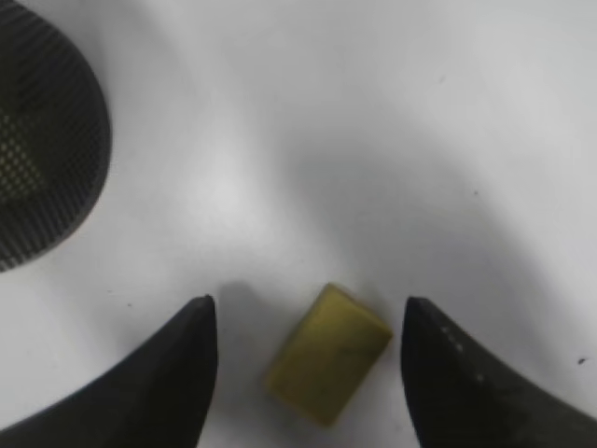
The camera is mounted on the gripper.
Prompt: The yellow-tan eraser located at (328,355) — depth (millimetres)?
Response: 129

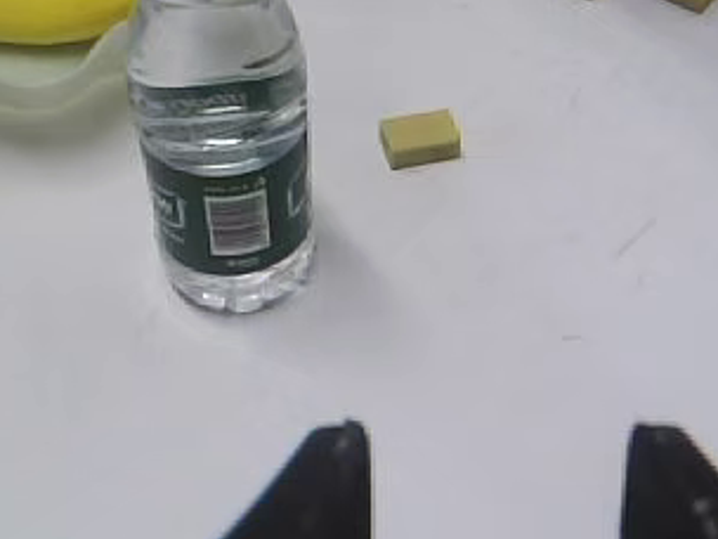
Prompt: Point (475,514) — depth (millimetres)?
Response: 393

